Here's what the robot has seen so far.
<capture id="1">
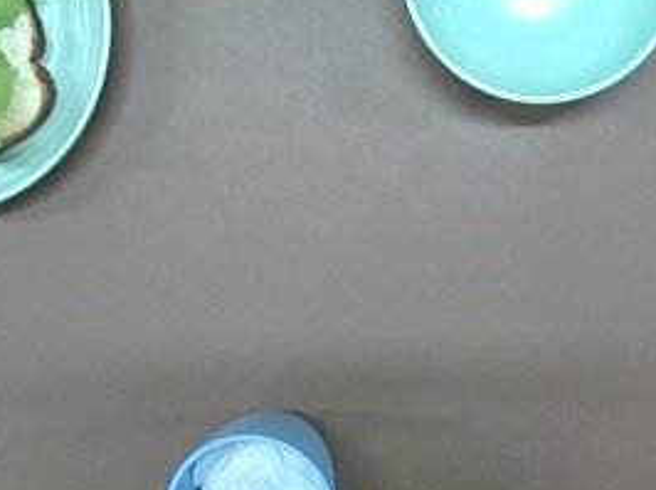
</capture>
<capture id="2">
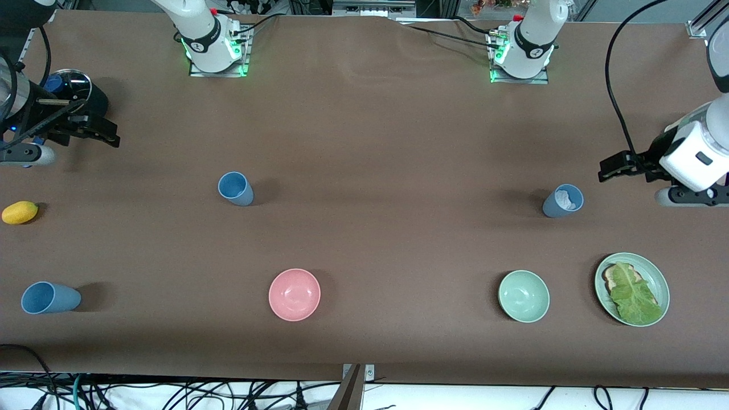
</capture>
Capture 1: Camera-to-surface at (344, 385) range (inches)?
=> That's 20.9 in.
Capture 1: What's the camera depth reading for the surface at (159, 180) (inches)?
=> Its depth is about 20.9 in.
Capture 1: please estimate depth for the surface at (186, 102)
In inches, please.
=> Its depth is about 20.8 in.
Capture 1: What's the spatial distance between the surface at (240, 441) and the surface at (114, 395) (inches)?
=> About 4.0 in, straight-line.
